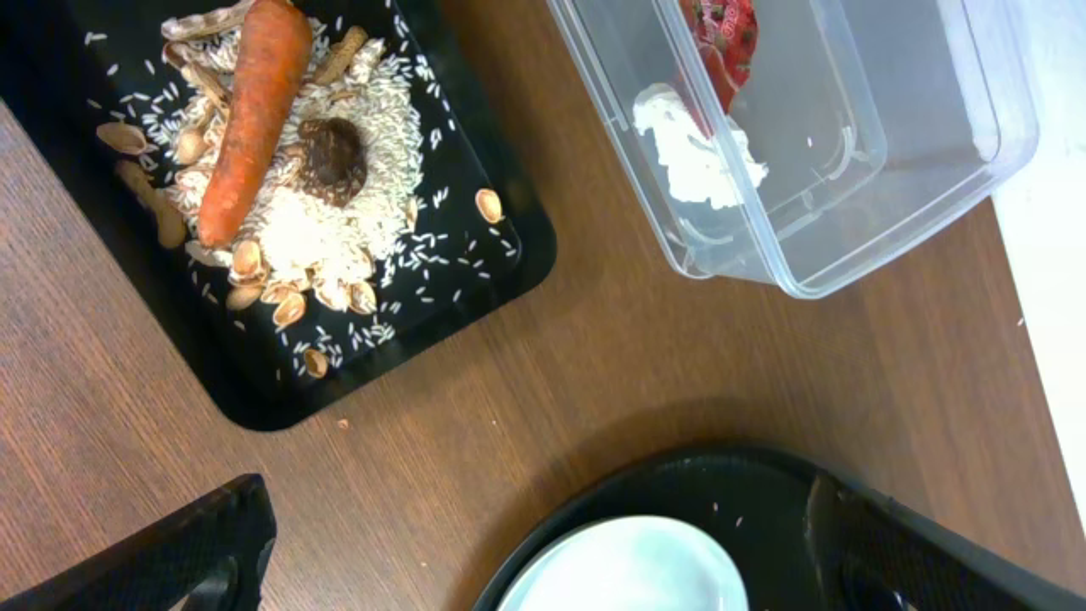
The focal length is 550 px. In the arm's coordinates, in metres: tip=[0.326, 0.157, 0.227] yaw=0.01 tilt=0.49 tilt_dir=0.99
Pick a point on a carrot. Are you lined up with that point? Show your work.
Carrot: pixel (277, 34)
Where the gripper would land: (431, 345)
Error right in the image ≈ -0.072 m
Error up in the image ≈ 0.152 m
Image right, in the arm's axes = (cos(yaw), sin(yaw)) = (cos(0.01), sin(0.01)) = (1.000, 0.010)
Image up, in the arm's axes = (-sin(yaw), cos(yaw)) = (-0.010, 1.000)
Move = error right · image right + error up · image up = -0.072 · (1.000, 0.010) + 0.152 · (-0.010, 1.000) = (-0.074, 0.151) m
Goal = tip + move = (0.326, 0.157) + (-0.074, 0.151) = (0.252, 0.308) m
Distance to move = √((-0.074)² + 0.151²) = 0.168 m
Lined up (within 0.02 m)? 0.168 ≥ 0.02, so no
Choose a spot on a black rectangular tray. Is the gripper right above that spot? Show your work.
Black rectangular tray: pixel (240, 355)
Where the gripper would land: (431, 345)
Error right in the image ≈ -0.099 m
Error up in the image ≈ -0.004 m
Image right, in the arm's axes = (cos(yaw), sin(yaw)) = (cos(0.01), sin(0.01)) = (1.000, 0.010)
Image up, in the arm's axes = (-sin(yaw), cos(yaw)) = (-0.010, 1.000)
Move = error right · image right + error up · image up = -0.099 · (1.000, 0.010) + (-0.004) · (-0.010, 1.000) = (-0.099, -0.005) m
Goal = tip + move = (0.326, 0.157) + (-0.099, -0.005) = (0.227, 0.152) m
Distance to move = √((-0.099)² + (-0.005)²) = 0.099 m
Lined up (within 0.02 m)? 0.099 ≥ 0.02, so no
